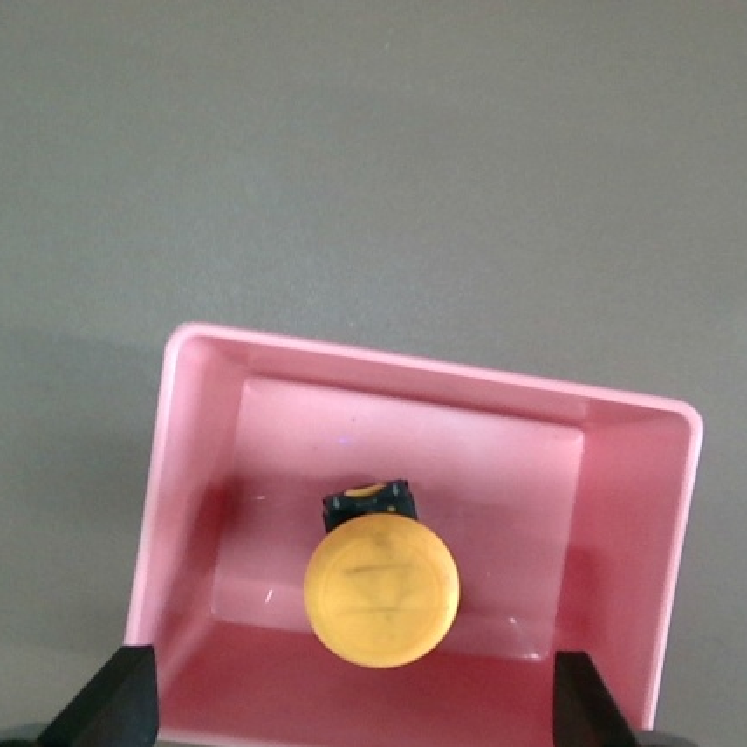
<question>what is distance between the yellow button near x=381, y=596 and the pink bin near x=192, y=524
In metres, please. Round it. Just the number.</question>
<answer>0.07</answer>
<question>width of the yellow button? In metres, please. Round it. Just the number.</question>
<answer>0.04</answer>
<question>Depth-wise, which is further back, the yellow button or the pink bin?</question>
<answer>pink bin</answer>
